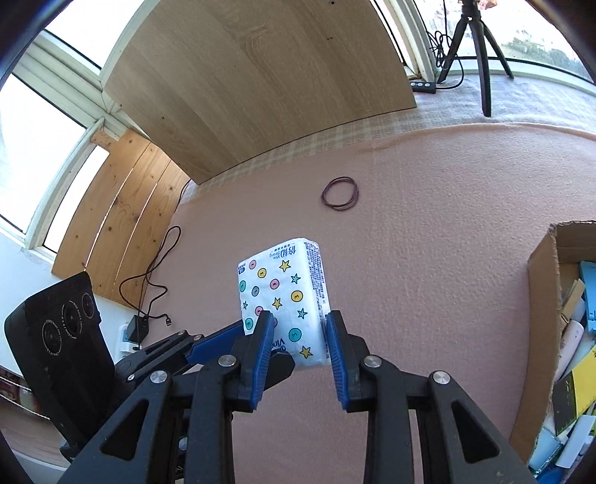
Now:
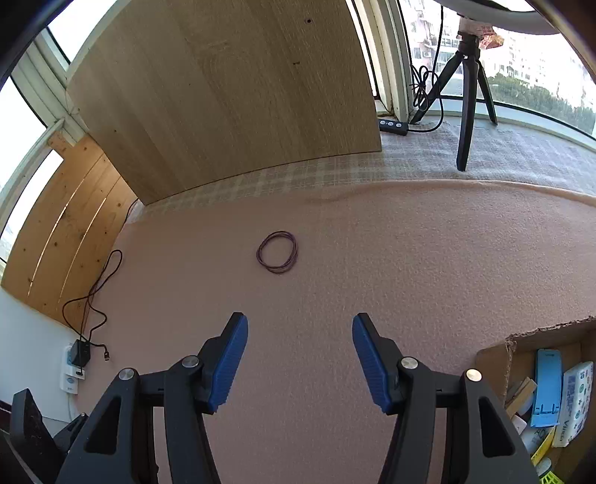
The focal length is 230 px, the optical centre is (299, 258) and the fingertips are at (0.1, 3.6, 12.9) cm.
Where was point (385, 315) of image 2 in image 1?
[444, 232]
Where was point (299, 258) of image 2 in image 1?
[361, 196]
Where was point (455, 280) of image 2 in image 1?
[497, 201]
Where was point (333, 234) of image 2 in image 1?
[388, 173]
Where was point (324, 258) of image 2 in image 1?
[383, 193]
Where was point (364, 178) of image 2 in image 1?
[406, 129]
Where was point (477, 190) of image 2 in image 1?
[504, 131]
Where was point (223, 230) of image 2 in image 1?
[285, 186]
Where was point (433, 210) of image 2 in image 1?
[469, 148]
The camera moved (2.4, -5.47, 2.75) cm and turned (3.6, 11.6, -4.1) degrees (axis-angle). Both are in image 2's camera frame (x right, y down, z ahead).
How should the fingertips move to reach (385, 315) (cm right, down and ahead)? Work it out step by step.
Match in image 1: (444, 232)
Lens distortion: too large to triangulate
Depth by eye ≈ 19.1 cm
Right of the camera ≈ 7.7 cm
Down from the camera ≈ 5.1 cm
From the fingertips = (right, down, depth) − fingertips = (7.7, 5.1, 19.1) − (0.1, 3.6, 12.9) = (7.6, 1.5, 6.2) cm
Between the fingers? no
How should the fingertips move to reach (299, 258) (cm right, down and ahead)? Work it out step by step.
Match in image 1: (361, 196)
Lens distortion: too large to triangulate
Depth by eye ≈ 25.0 cm
Right of the camera = (x − centre x) × depth / focal length = (299 − 299) × 25.0 / 230 = 0.0 cm
Down from the camera = (y − centre y) × depth / focal length = (258 − 258) × 25.0 / 230 = 0.0 cm
From the fingertips = (right, down, depth) − fingertips = (0.0, 0.0, 25.0) − (0.1, 3.6, 12.9) = (-0.1, -3.6, 12.1) cm
Between the fingers? no
